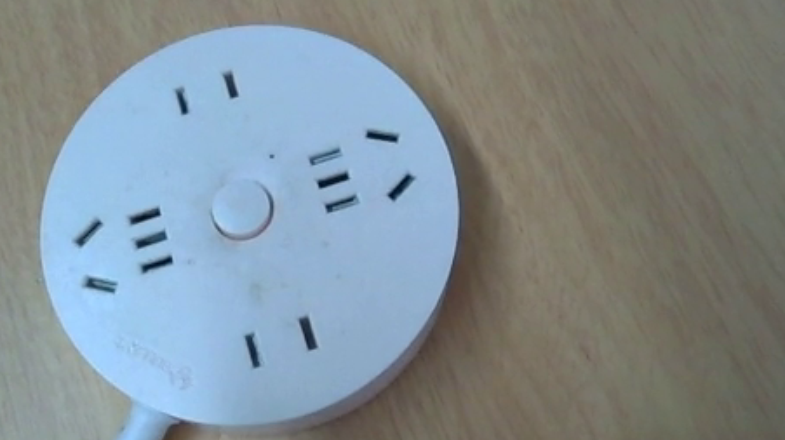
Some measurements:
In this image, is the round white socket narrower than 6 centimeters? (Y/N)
N
